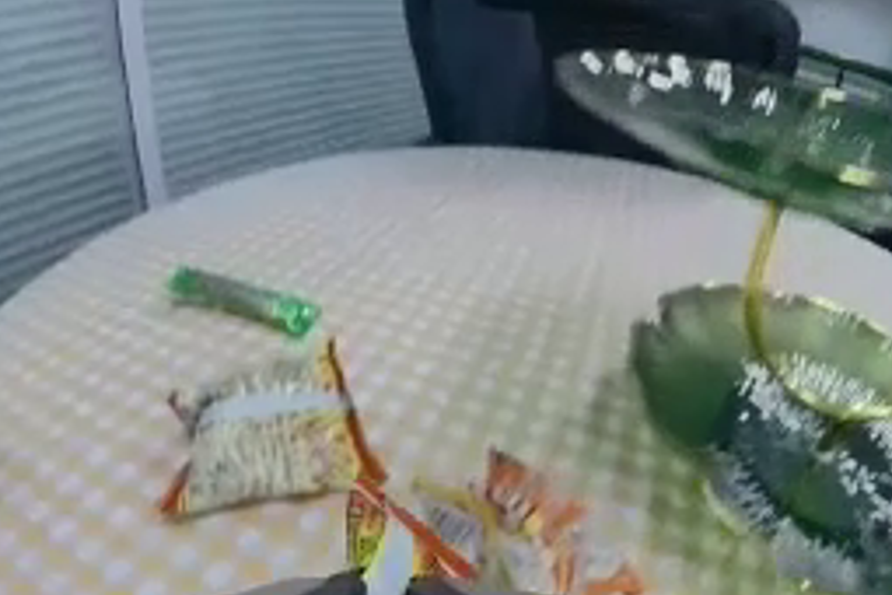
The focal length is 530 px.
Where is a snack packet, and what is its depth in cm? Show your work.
Location: (271, 432)
Endpoints: (178, 469), (350, 409)
Apparent size = √((350 - 178)² + (469 - 409)²) = 182 px
Physical size ≈ 8.3 cm
Distance from the camera = focal length × physical size / apparent size = 530 × 8.3 / 182 = 24.2 cm
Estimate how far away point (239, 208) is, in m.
0.533
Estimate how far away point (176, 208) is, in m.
0.537
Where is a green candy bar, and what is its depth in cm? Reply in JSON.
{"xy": [194, 288], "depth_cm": 36.7}
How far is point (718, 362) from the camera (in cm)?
29.2
